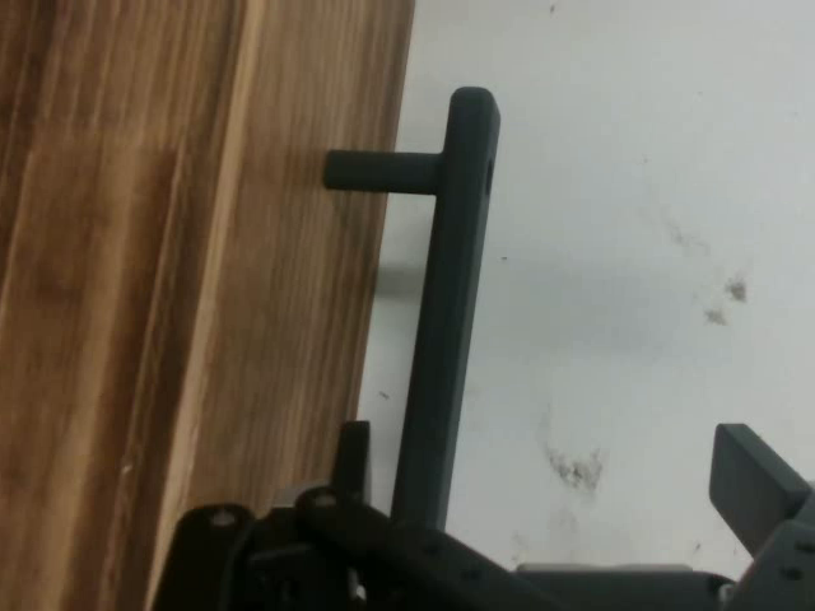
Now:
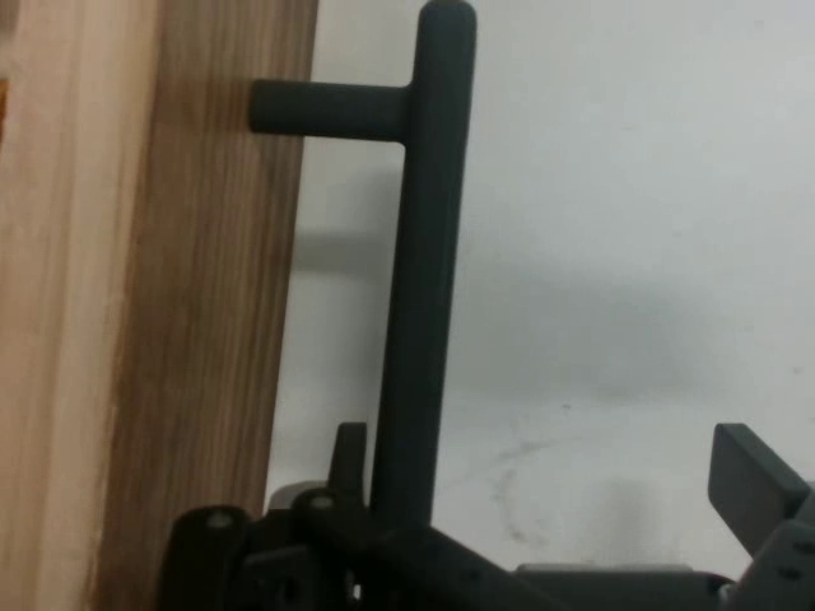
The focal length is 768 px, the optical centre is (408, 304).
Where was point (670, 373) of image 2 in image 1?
out of view
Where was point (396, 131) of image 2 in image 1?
moved
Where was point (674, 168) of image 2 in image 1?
out of view
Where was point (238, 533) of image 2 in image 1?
on the gripper
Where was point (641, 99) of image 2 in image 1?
out of view
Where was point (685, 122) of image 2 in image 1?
out of view
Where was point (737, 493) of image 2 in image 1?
on the gripper
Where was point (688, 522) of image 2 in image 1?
out of view
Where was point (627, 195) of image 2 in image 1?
out of view
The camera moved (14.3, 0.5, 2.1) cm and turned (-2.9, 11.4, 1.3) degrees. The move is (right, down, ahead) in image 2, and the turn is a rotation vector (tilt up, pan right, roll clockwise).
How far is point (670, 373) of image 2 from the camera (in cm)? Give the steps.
In image 1: out of view, so can't triangulate
Depth ≈ 25.1 cm
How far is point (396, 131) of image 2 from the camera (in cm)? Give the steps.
In image 1: it moved, so can't triangulate
Depth ≈ 16.7 cm
